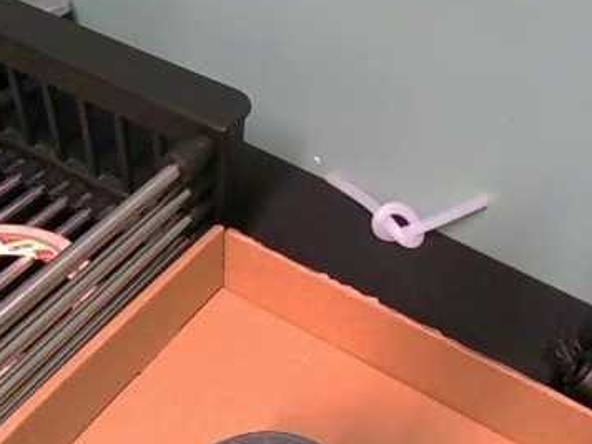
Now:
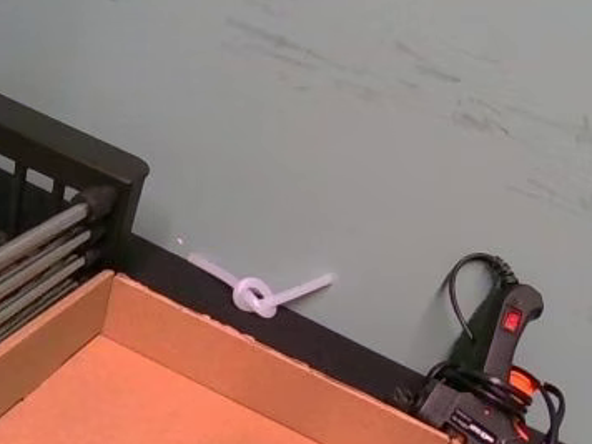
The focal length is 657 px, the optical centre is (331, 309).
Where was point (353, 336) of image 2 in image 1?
[515, 265]
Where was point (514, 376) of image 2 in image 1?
out of view
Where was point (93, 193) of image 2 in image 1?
[188, 148]
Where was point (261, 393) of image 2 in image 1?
[392, 357]
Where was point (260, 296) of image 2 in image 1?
[404, 223]
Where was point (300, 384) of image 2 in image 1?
[433, 352]
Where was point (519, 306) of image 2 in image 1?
out of view
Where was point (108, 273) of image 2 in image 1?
[218, 229]
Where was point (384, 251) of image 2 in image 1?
[551, 168]
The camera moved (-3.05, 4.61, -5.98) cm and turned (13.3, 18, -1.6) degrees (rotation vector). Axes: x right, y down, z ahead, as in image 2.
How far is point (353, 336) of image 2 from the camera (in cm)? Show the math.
Same point in image 1: (515, 265)
Lens distortion: small
With the camera's turn undone = (515, 265) rotated by (-13.3, -18, 1.6) degrees = (303, 421)
Shift in y = 421 − 336 = 85 px
Pixels from centre = 421 − 309 = 112 px
Depth = (focal length × move down − pixels from centre × move ahead) ÷ shift = (657 × 4.61 − 112 × (-5.98)) ÷ 85 = (3028.77 − (-669.76)) ÷ 85 = 3698.53 ÷ 85 = 43.5 cm
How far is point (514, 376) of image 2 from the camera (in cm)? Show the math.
Same point in image 1: out of view, so can't triangulate
Depth by eye ≈ 36.9 cm
